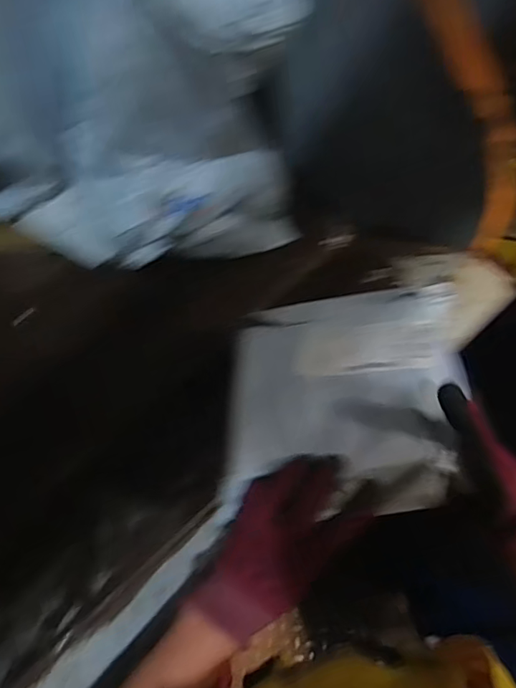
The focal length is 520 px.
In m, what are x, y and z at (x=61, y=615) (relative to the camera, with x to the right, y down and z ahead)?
(-0.193, 0.267, 0.475)

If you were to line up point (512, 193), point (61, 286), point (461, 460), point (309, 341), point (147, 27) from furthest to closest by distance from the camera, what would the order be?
point (61, 286), point (512, 193), point (309, 341), point (147, 27), point (461, 460)

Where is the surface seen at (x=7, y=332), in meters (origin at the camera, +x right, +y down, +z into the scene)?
(-0.345, -0.014, 0.703)

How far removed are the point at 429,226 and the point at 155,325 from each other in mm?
402

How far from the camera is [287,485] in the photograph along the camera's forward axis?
0.421m

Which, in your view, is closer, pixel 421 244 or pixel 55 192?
pixel 55 192

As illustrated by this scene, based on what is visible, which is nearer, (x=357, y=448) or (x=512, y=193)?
(x=357, y=448)

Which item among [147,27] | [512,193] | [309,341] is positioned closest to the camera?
[147,27]

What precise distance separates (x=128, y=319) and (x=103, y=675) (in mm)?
460

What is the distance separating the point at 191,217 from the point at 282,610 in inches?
19.13

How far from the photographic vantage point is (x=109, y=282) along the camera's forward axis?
0.752 m

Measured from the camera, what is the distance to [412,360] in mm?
483

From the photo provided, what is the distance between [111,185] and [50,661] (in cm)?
53.2

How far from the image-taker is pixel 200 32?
1.483 ft

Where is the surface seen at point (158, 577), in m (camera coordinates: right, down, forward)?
(-0.100, 0.234, 0.493)

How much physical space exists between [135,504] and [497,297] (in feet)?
1.676

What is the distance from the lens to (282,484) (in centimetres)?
42.3

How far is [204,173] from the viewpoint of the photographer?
67.9 centimetres

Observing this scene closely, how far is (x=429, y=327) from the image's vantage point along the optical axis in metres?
0.516

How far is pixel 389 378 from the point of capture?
0.474 m

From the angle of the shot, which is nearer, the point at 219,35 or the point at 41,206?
the point at 219,35

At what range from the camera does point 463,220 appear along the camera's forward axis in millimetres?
695

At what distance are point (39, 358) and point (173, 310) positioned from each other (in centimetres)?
19.9
